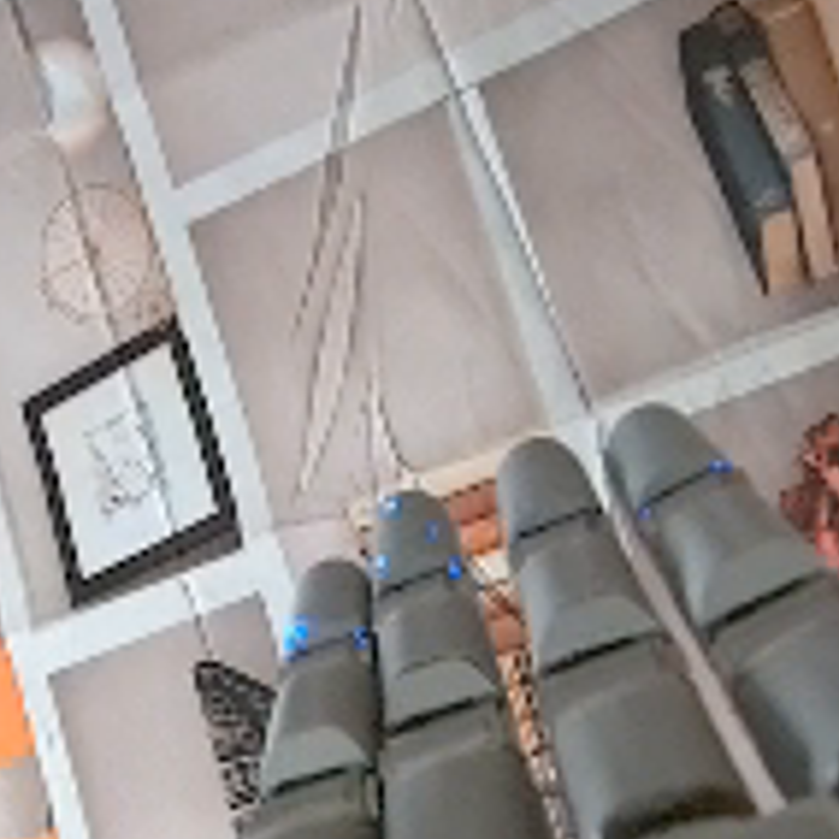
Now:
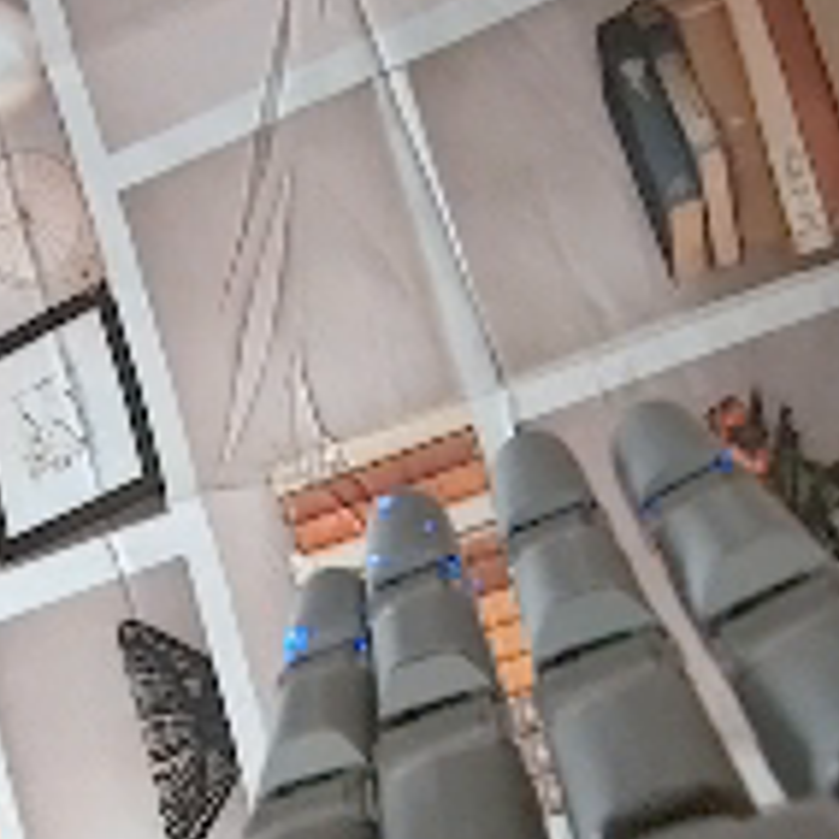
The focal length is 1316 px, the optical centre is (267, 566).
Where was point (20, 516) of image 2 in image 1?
[92, 557]
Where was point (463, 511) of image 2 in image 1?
hidden
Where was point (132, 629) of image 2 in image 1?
[209, 670]
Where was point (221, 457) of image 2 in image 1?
[296, 492]
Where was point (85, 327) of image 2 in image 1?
[156, 363]
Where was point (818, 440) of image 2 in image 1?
out of view
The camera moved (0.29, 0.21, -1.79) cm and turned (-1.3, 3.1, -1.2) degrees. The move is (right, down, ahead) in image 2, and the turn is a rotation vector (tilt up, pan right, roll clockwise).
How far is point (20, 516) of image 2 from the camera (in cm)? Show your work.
Same point in image 1: (92, 557)
Lens distortion: small
With the camera's turn undone = (92, 557) rotated by (1.3, -3.1, 1.2) degrees = (19, 522)
Disparity in y = 522 - 516 = 6 px, too small to triangulate
Depth ~ 68.0 cm
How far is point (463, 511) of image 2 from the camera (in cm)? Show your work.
Same point in image 1: hidden, so can't triangulate
Depth ~ 62.1 cm
